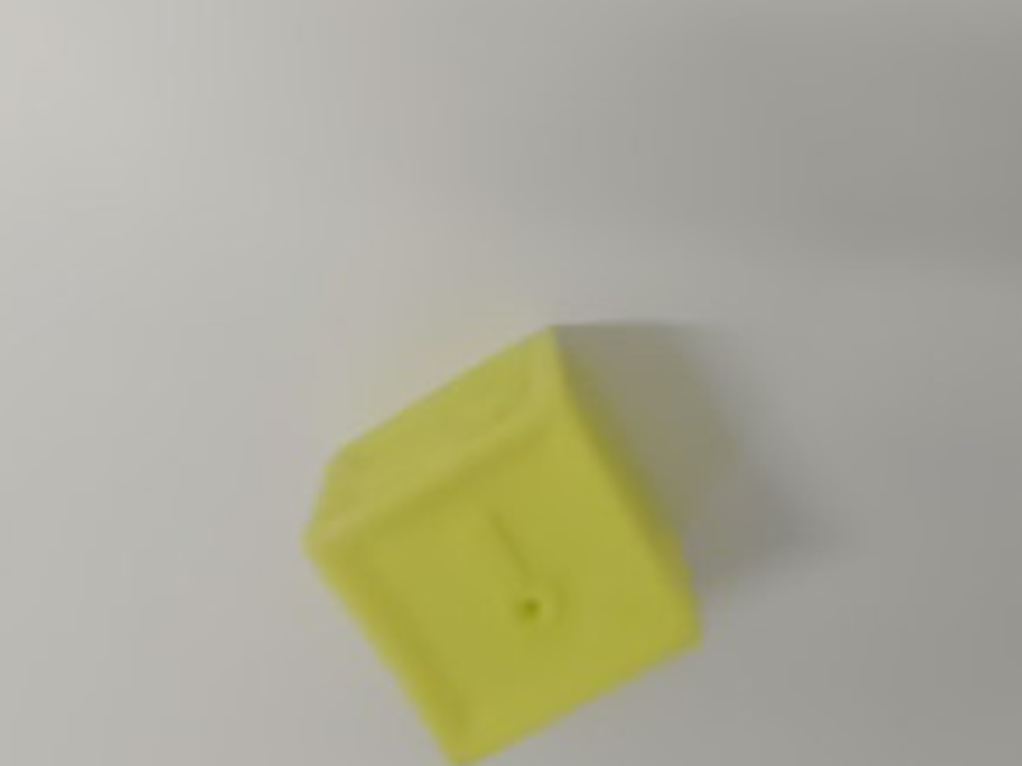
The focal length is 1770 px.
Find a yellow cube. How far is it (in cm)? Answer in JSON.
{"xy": [495, 543], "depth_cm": 31.3}
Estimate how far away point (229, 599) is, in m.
0.369
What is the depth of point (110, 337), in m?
0.353
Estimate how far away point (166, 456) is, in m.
0.360
